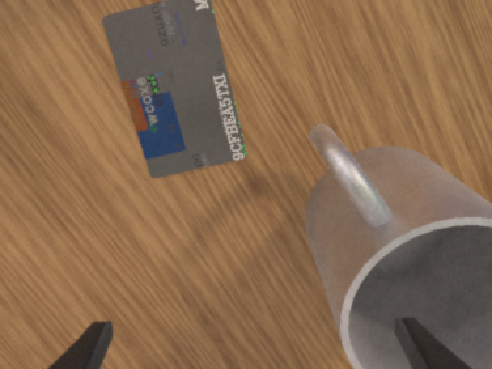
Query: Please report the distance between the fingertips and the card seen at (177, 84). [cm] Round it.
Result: Approx. 14 cm.
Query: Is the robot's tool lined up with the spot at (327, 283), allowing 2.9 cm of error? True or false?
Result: False.
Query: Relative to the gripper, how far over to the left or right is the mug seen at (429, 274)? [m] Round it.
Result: Right 0.10 m.
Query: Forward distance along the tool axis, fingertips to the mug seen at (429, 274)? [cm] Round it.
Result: Approx. 11 cm.
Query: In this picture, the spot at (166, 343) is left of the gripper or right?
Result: Left.
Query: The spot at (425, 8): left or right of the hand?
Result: Right.
